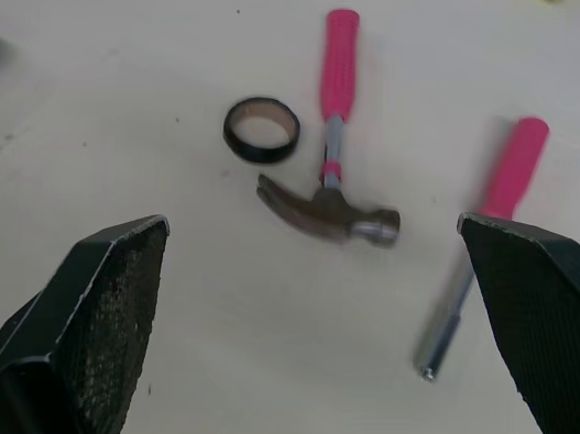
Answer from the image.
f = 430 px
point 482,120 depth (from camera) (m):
0.273
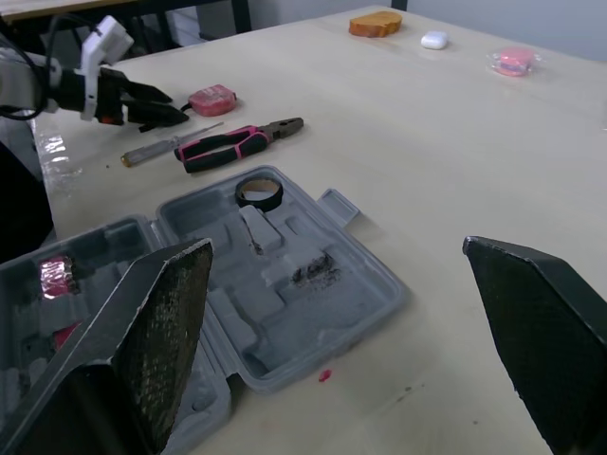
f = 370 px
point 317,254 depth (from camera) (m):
0.279
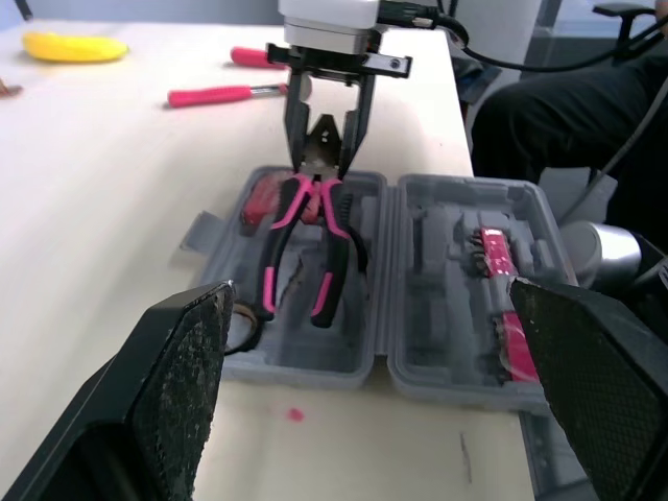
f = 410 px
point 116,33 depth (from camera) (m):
0.704
